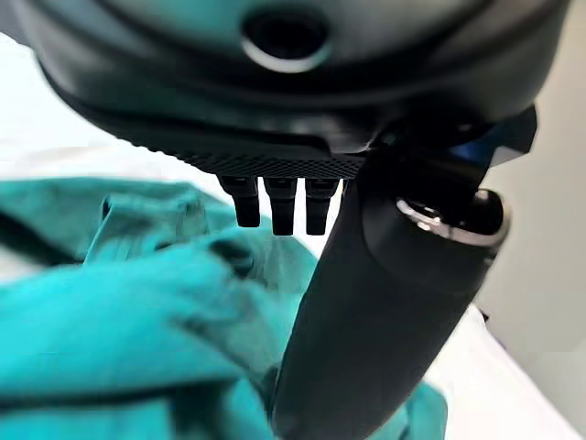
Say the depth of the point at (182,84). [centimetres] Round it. 5 centimetres from the camera.
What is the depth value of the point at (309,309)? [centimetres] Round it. About 7 centimetres from the camera.
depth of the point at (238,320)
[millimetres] It's 114 millimetres away.
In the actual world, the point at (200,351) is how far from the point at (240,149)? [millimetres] I get 70 millimetres.
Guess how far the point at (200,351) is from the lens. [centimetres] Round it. Close to 9 centimetres.
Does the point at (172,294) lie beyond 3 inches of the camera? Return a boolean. true
